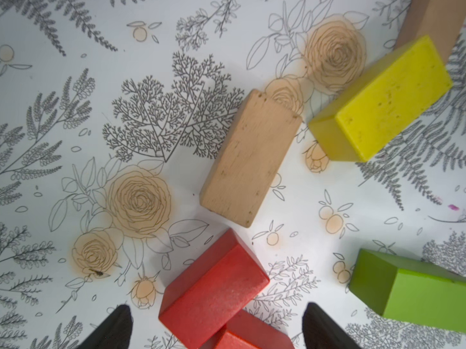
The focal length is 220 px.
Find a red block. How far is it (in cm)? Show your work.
Pixel: (224, 278)
Endpoints: (169, 330), (252, 252)
Size in pixels = √((252 − 169)² + (330 − 252)²) = 114 px
True size ≈ 6.0 cm
Distance = focal length × true size / size in pixels = 220 × 6.0 / 114 = 11.6 cm
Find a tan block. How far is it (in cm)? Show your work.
Pixel: (265, 125)
Endpoints: (222, 144), (276, 171)
Size in pixels = √((276 − 222)² + (171 − 144)²) = 60 px
True size ≈ 3.0 cm
Distance = focal length × true size / size in pixels = 220 × 3.0 / 60 = 11.0 cm
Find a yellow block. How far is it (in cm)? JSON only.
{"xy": [407, 81], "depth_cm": 10.9}
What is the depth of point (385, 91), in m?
0.109
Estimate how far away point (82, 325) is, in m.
0.142
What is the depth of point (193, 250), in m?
0.142
